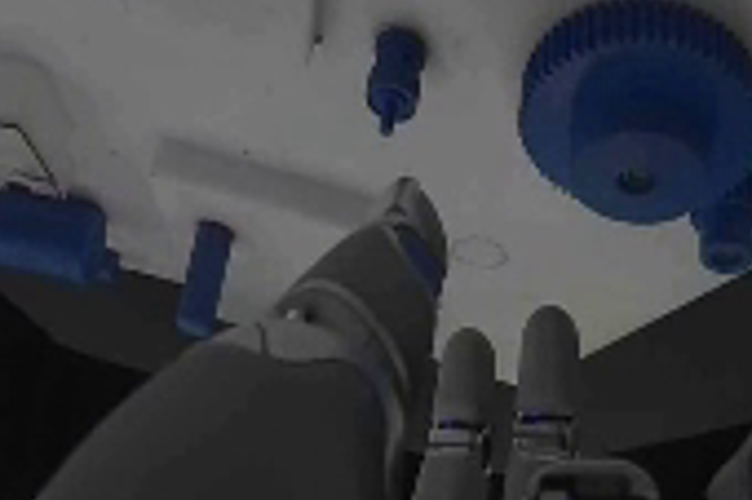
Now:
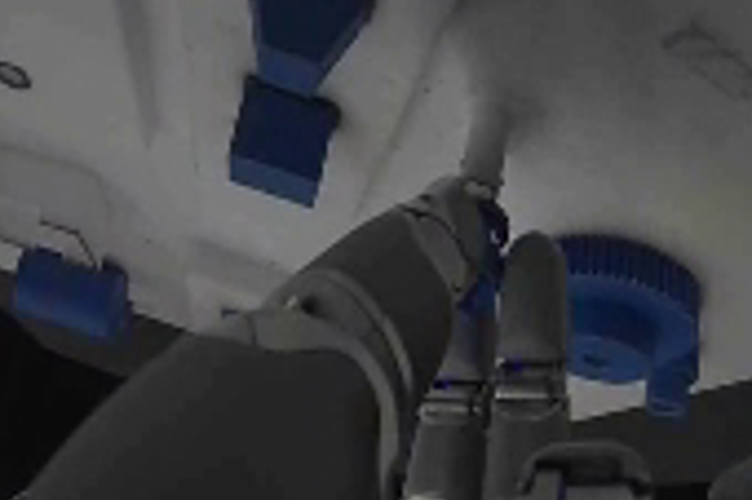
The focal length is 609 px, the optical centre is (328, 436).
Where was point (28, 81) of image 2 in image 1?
out of view
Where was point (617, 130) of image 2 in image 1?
out of view
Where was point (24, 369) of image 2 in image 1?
[53, 382]
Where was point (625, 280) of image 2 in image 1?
[668, 47]
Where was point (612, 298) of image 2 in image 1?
[646, 82]
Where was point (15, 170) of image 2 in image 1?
out of view
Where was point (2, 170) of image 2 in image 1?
out of view
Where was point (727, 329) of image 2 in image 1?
out of view
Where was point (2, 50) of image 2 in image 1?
out of view
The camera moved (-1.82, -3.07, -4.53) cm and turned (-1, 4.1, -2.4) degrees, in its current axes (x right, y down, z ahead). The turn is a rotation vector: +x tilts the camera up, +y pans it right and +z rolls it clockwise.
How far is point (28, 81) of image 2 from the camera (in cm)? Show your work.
Same point in image 1: out of view, so can't triangulate
Depth by eye ≈ 15.1 cm
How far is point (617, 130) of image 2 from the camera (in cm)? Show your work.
Same point in image 1: out of view, so can't triangulate
Depth by eye ≈ 12.1 cm
